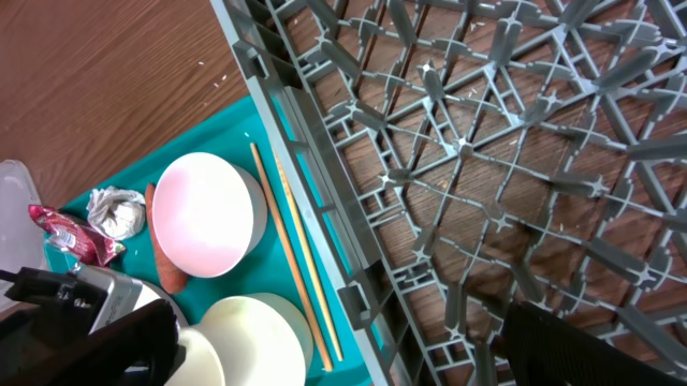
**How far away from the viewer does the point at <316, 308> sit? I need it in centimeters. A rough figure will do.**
34 cm

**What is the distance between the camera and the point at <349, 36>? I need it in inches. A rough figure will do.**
12 in

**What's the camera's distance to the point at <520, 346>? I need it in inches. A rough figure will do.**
3 in

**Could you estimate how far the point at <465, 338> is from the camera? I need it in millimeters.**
286 mm

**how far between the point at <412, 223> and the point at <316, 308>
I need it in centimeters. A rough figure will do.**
13 cm

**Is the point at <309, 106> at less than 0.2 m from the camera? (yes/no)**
No

